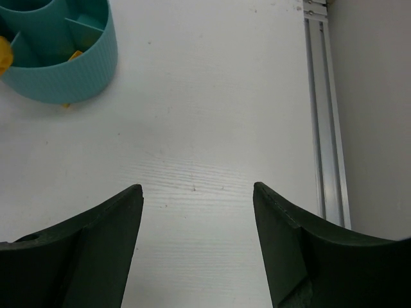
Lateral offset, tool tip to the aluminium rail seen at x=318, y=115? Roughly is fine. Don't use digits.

Right nineteen centimetres

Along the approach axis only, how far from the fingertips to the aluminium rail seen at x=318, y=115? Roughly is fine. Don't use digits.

Twenty-four centimetres

